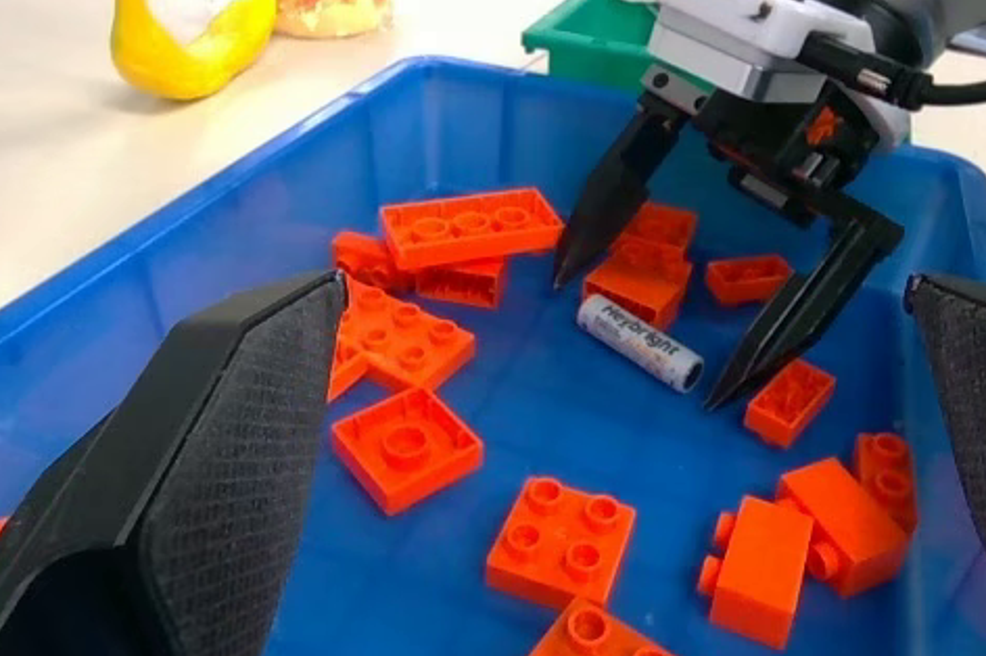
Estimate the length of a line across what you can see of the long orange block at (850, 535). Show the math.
Real size ≈ 3.2 cm
Opposite edges: (821, 463), (870, 585)
Apparent size = √((870 - 821)² + (585 - 463)²) = 131 px
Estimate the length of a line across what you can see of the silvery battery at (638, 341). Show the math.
Real size ≈ 4.6 cm
Opposite edges: (581, 305), (697, 379)
Apparent size = √((697 - 581)² + (379 - 305)²) = 138 px
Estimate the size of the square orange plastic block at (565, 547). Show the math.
Real size ≈ 3.0 cm
Opposite edges: (504, 527), (619, 565)
Apparent size = √((619 - 504)² + (565 - 527)²) = 121 px
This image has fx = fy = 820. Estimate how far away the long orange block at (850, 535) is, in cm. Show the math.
Distance = focal length × real size / apparent size = 820 × 3.2 / 131 = 20.0 cm
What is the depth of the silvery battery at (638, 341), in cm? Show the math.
Distance = focal length × real size / apparent size = 820 × 4.6 / 138 = 27.3 cm
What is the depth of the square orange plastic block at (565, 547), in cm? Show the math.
Distance = focal length × real size / apparent size = 820 × 3.0 / 121 = 20.3 cm
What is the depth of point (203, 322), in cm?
7.7
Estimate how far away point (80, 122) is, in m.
0.433
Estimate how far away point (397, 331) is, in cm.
26.5
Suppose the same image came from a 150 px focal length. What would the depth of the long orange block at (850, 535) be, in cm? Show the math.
Distance = focal length × real size / apparent size = 150 × 3.2 / 131 = 3.7 cm
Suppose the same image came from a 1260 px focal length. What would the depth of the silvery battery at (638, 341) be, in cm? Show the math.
Distance = focal length × real size / apparent size = 1260 × 4.6 / 138 = 42.0 cm
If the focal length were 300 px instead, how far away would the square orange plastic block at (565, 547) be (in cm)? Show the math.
Distance = focal length × real size / apparent size = 300 × 3.0 / 121 = 7.4 cm
